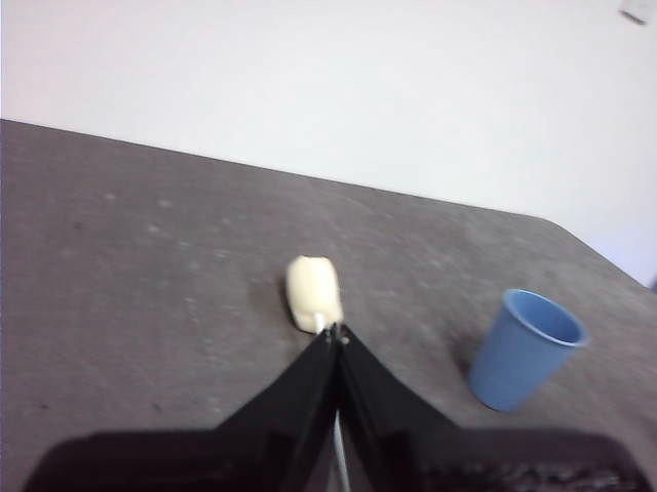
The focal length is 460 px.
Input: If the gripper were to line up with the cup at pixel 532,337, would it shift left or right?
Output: Right.
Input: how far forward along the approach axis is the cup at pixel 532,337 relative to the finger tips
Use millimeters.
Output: About 251 mm.
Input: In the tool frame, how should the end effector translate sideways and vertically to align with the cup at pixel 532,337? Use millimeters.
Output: Right by 176 mm, down by 153 mm.
